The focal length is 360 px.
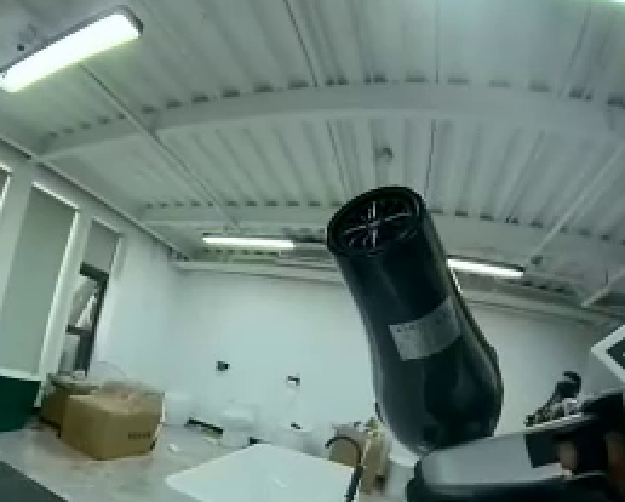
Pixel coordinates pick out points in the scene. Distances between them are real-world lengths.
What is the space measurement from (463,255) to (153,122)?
132.47 inches

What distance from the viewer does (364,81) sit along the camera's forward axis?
7.861 ft

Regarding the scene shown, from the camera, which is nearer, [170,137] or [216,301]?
[170,137]

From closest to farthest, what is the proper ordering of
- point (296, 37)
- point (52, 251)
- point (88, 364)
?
point (296, 37) < point (52, 251) < point (88, 364)

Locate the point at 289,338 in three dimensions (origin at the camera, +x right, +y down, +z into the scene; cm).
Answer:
(-28.9, 121.1, 515.7)

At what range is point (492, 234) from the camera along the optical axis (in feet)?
12.147

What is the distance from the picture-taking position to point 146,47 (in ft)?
7.064

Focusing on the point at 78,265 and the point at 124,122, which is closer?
the point at 124,122

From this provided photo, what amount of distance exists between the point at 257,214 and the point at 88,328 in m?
2.657

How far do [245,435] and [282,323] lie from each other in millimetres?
1668

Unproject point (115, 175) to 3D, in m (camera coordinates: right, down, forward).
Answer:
(-2.120, -0.955, 3.795)

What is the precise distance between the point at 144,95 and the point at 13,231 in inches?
75.60

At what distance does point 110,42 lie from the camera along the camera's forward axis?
1.674 m

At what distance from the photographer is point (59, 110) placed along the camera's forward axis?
2.678 metres

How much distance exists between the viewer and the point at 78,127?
293.3 centimetres

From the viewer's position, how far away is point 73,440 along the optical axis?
94.80 inches

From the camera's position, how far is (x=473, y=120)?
2.247 meters

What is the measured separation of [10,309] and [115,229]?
187.7 centimetres

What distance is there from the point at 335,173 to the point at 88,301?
3369mm

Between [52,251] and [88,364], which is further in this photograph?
[88,364]

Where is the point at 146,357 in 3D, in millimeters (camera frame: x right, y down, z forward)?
(-2461, 1565, 4976)

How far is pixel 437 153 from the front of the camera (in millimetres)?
3003

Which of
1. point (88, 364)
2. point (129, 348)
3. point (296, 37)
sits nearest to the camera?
point (296, 37)
